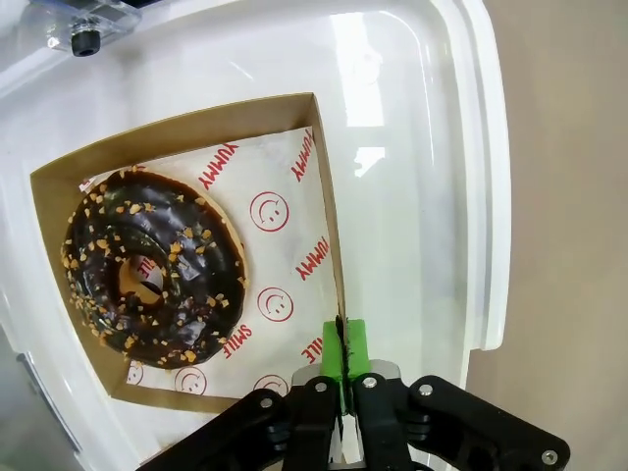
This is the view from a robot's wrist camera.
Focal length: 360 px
distance camera to the chocolate donut near (153, 270): 16 cm
distance from camera to the brown cardboard box near (186, 128): 14 cm
the spot at pixel (554, 279) distance from lens: 16 cm
real distance the brown cardboard box near (186, 128) to the chocolate donut near (153, 270): 7 cm
